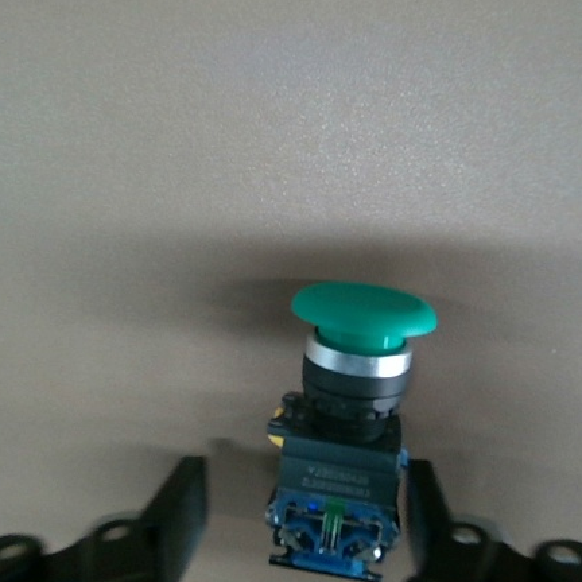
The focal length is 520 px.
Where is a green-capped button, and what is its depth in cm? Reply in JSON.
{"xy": [360, 319], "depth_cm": 13.3}
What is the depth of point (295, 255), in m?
0.156
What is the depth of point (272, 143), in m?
0.151
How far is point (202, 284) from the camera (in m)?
0.160
